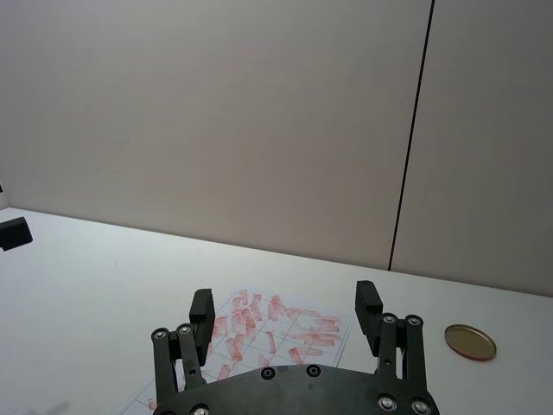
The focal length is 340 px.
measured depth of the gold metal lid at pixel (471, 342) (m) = 0.48
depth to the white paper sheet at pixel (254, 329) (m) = 0.50
